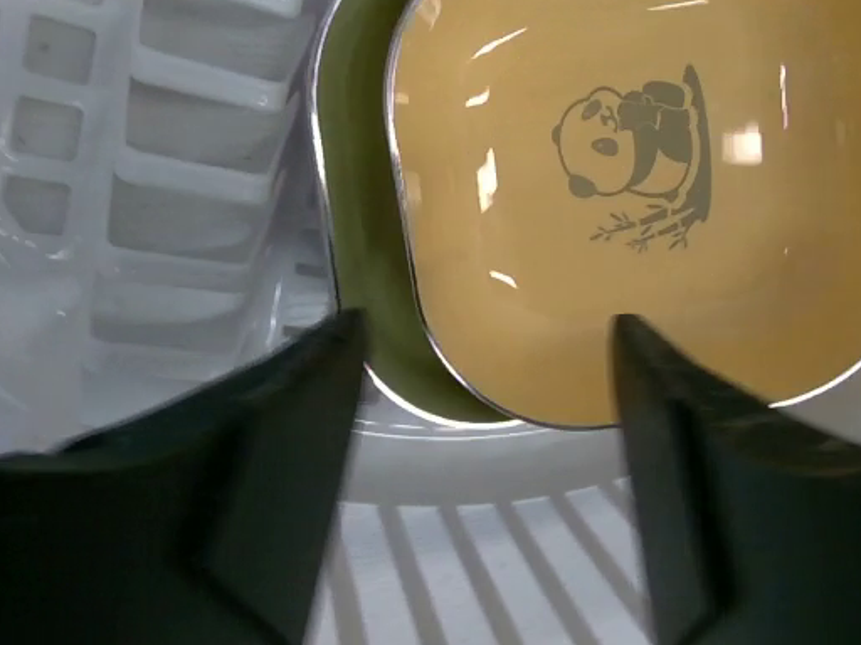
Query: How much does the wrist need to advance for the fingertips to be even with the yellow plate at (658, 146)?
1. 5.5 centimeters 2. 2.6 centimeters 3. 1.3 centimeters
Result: 1
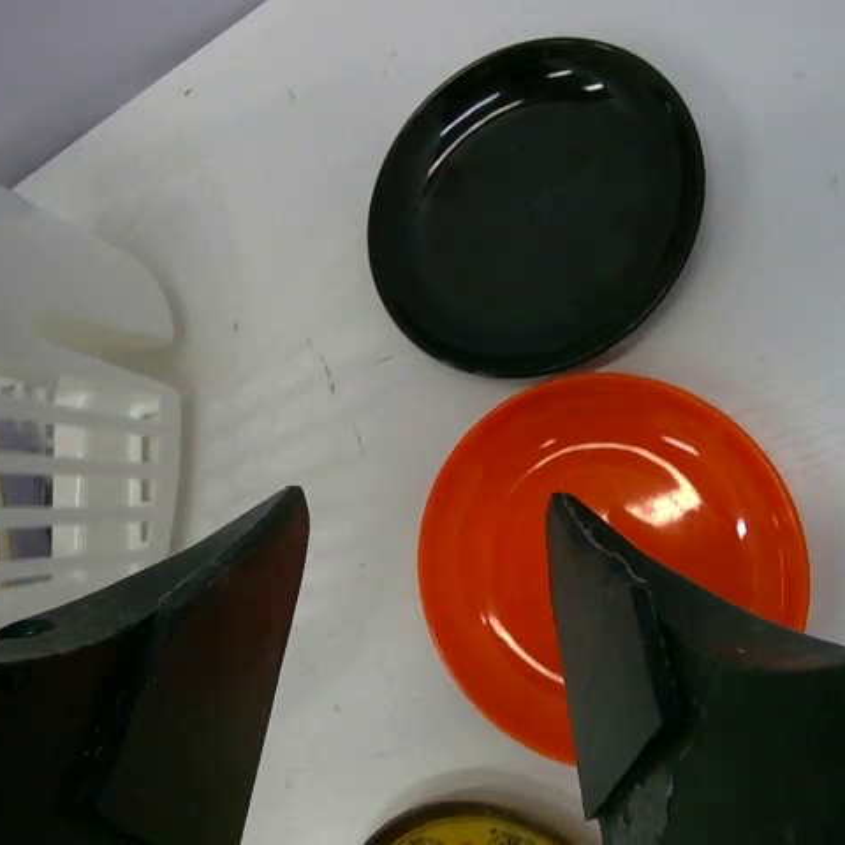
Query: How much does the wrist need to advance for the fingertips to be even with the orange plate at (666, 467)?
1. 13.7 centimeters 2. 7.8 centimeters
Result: 2
